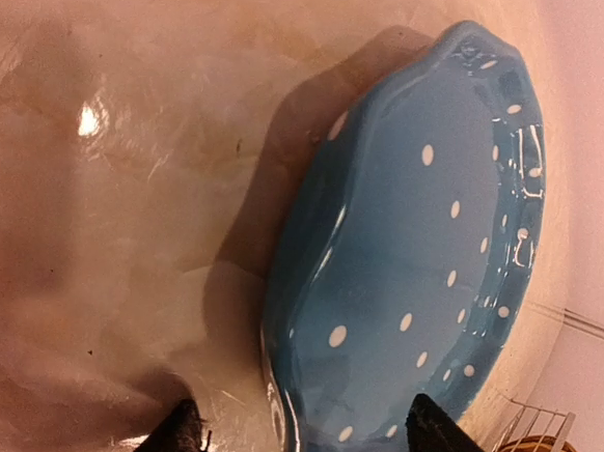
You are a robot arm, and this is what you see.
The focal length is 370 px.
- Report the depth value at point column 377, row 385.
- It's 5.1 in away.
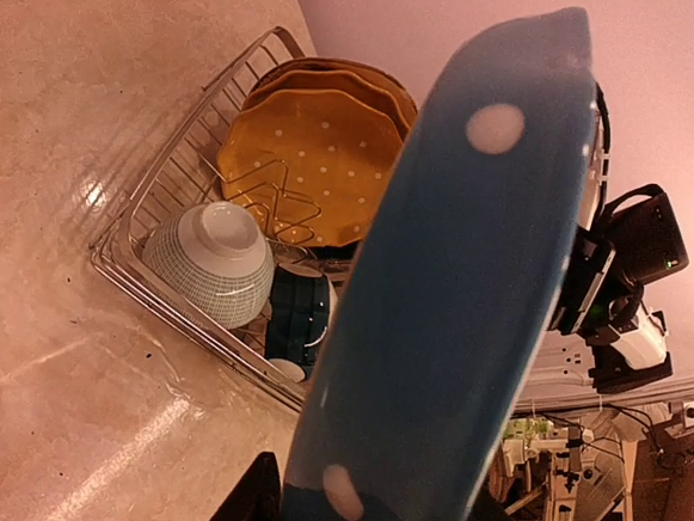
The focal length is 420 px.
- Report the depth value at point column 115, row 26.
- It's 13.1 in away.
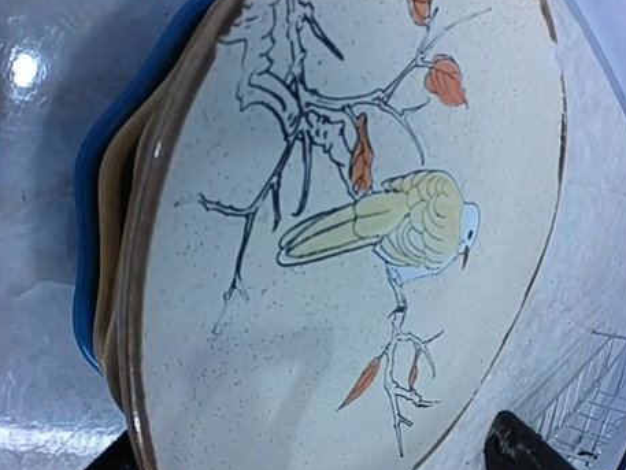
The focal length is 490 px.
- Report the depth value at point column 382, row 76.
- It's 4.7 in away.
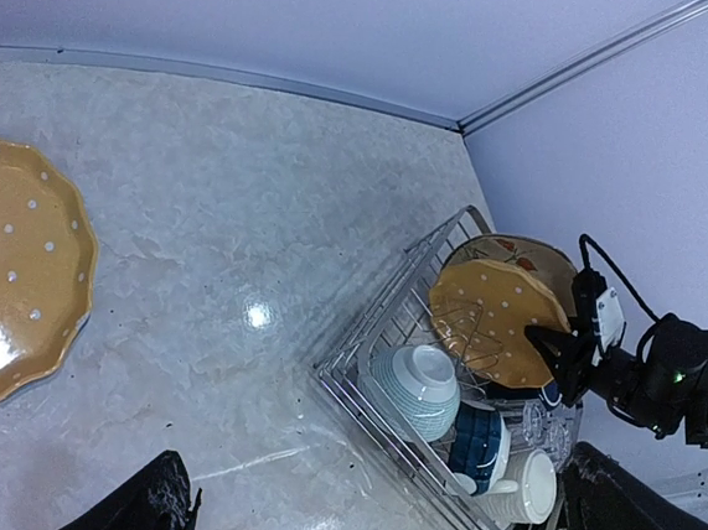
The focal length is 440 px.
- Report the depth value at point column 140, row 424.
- It's 12.3 in away.
